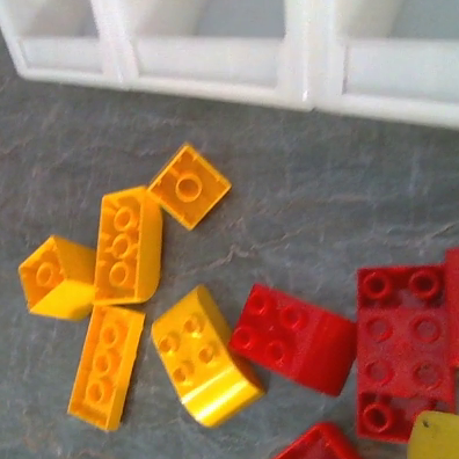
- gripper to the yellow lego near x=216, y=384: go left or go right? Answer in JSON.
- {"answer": "right"}
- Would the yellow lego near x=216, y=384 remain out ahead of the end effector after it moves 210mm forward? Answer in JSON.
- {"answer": false}
